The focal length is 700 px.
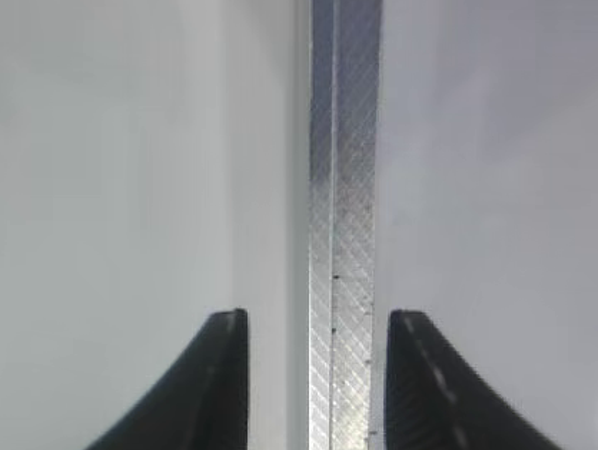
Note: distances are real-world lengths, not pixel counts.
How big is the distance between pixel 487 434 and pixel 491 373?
0.436ft

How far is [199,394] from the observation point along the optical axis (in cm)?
9.0

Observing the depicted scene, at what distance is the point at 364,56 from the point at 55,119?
0.243 ft

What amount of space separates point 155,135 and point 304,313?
6.2 cm

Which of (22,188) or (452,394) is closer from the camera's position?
(452,394)

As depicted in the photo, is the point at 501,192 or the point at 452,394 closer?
the point at 452,394

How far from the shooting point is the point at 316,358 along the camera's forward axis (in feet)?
0.643

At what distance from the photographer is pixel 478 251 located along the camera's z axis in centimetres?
19.4

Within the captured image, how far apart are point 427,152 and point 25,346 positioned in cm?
11.3

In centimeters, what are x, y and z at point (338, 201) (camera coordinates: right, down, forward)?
(1.0, -0.6, 18.0)

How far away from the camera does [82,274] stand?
17.8 centimetres

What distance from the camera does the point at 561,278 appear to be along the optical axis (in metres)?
0.201

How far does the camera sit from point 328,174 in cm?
17.7

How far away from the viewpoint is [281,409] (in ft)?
0.662

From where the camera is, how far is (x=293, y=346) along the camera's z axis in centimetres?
19.5

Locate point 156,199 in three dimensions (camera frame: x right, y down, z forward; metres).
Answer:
(-0.035, -0.006, 0.174)

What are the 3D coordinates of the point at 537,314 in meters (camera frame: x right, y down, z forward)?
(0.068, 0.026, 0.205)

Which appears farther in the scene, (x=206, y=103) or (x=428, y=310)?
(x=428, y=310)

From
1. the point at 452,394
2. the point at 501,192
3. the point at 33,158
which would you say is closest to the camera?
the point at 452,394

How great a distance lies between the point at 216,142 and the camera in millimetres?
171

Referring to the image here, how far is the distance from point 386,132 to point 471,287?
5.2 cm

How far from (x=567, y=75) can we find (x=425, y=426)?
0.393 feet

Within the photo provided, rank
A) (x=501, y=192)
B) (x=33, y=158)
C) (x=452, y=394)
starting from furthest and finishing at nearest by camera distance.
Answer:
(x=501, y=192), (x=33, y=158), (x=452, y=394)
